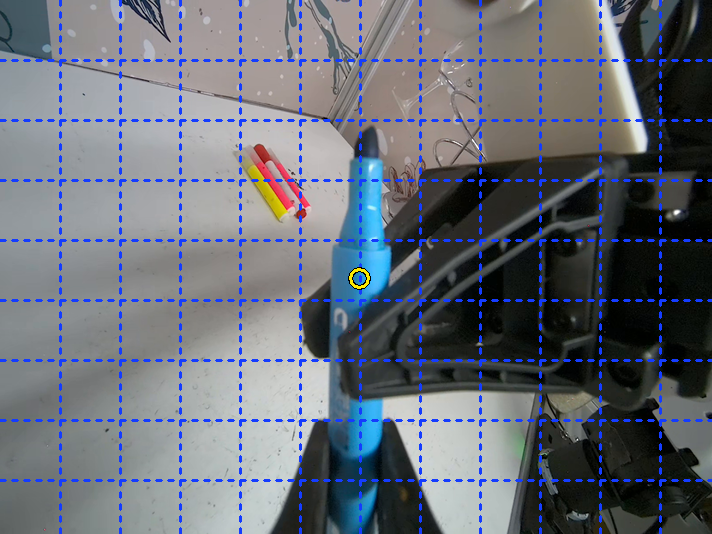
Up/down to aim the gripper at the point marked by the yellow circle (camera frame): Up.
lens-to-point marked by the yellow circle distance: 72 mm.
